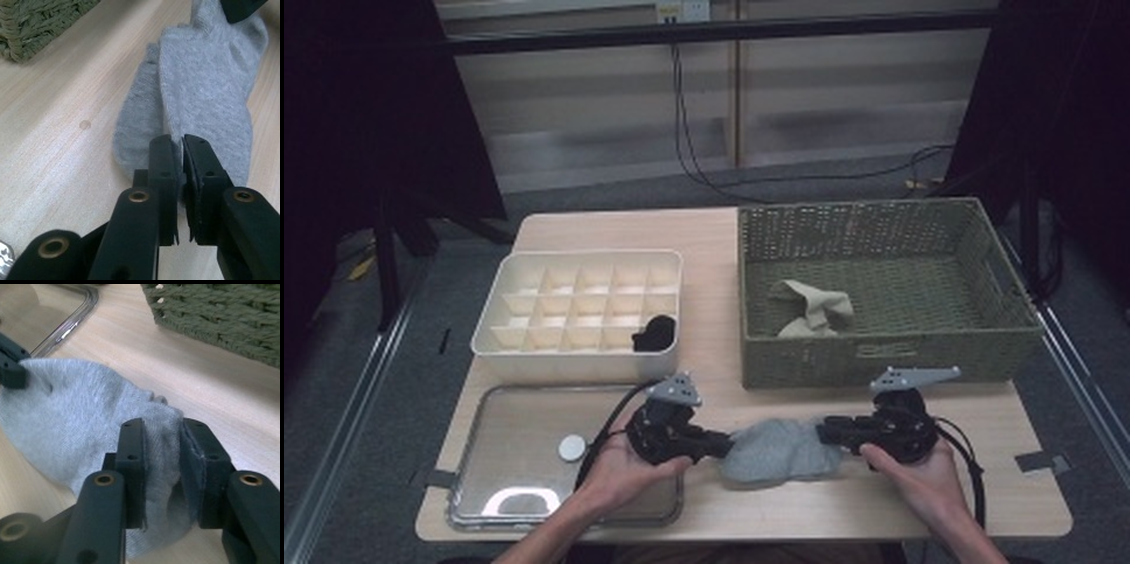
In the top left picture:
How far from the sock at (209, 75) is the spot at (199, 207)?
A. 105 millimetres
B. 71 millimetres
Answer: A.
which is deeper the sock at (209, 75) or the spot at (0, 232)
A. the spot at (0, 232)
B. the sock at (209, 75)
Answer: B.
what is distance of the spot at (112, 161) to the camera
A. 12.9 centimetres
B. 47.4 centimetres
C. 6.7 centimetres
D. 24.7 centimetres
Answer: A.
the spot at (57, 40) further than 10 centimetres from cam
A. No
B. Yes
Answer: B.
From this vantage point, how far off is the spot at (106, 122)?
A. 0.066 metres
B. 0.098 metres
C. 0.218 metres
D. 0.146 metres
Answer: D.
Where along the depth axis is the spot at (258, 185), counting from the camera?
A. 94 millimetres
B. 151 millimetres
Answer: B.
